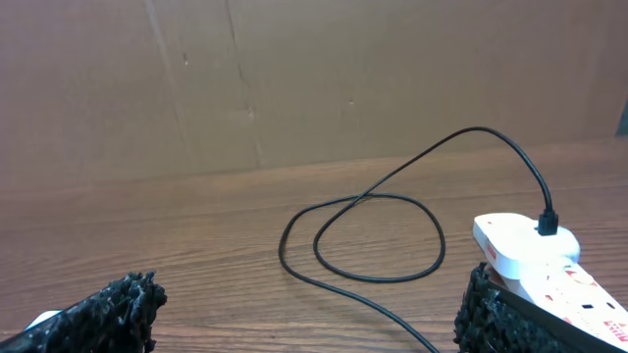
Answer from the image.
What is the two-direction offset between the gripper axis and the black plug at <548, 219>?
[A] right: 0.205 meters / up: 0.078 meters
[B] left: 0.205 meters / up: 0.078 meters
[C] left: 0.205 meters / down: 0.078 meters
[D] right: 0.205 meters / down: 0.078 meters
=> D
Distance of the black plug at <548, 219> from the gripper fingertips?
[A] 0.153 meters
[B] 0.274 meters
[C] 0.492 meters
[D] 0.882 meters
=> B
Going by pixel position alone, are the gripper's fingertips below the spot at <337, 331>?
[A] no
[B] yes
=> A
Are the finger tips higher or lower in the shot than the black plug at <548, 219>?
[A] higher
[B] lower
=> B
